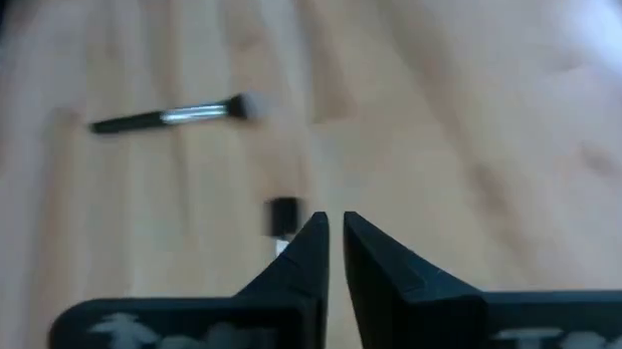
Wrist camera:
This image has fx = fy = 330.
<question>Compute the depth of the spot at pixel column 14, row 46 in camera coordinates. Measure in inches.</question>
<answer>12.7 in</answer>
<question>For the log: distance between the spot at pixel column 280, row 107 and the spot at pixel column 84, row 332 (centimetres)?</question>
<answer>22.3 cm</answer>
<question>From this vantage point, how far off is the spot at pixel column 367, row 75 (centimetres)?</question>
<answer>24.6 cm</answer>
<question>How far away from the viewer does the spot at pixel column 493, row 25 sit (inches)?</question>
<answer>9.7 in</answer>
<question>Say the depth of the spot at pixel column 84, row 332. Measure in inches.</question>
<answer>1.3 in</answer>
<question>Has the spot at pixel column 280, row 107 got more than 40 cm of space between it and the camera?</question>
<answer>No</answer>
